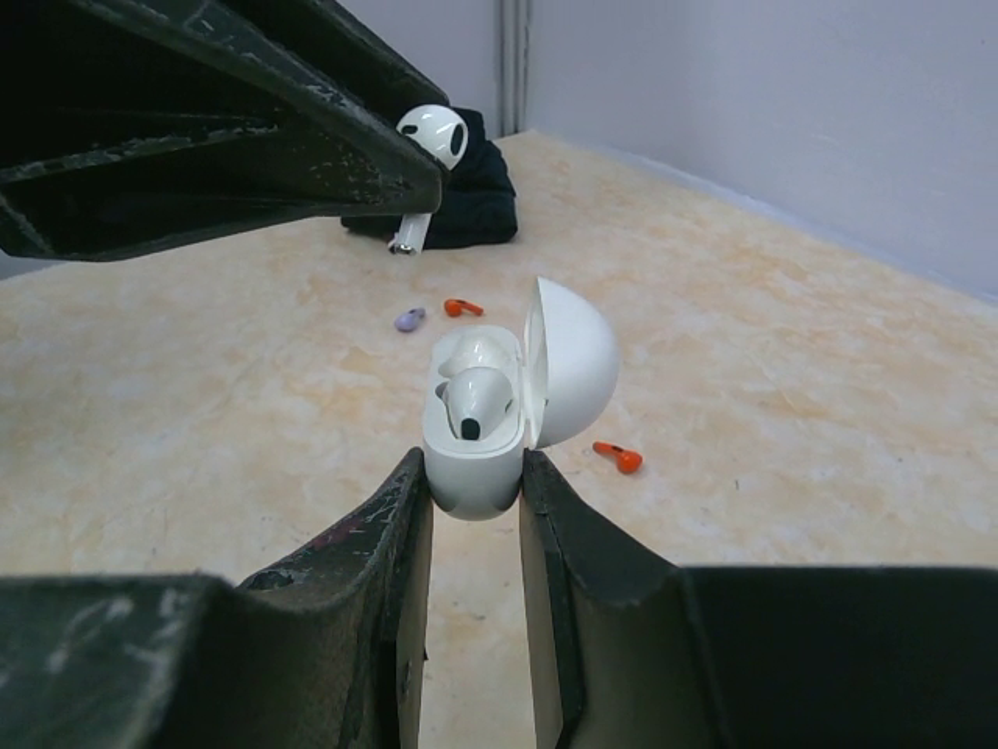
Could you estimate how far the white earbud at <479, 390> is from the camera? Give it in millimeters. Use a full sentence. In this image, the depth of the white earbud at <479, 390> is roughly 120 millimeters.
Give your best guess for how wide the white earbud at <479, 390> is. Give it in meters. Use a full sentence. The real-world width of the white earbud at <479, 390> is close to 0.013 meters.
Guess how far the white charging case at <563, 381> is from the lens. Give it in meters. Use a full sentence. Measured from the camera, the white charging case at <563, 381> is 0.112 meters away.
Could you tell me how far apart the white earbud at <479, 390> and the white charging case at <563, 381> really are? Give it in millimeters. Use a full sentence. The distance of the white earbud at <479, 390> from the white charging case at <563, 381> is about 18 millimeters.
